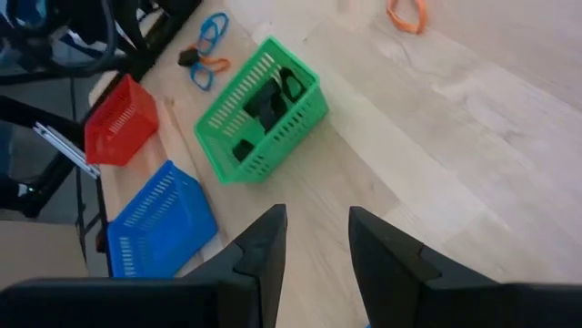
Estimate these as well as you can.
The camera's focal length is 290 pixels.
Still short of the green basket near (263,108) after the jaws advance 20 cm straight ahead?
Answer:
yes
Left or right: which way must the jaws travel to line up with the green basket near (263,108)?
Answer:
left
